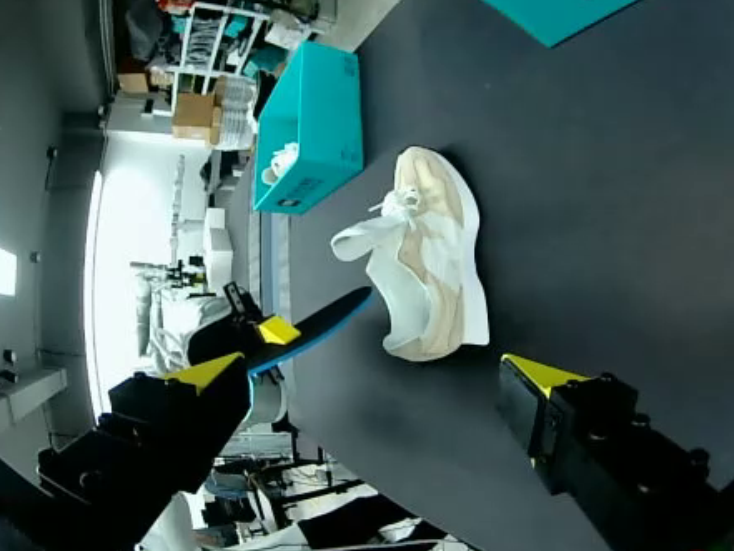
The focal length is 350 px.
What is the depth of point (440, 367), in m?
0.467
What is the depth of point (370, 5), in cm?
236.9
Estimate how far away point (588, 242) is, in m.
0.299
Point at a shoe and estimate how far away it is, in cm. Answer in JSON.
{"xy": [438, 262], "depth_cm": 38.7}
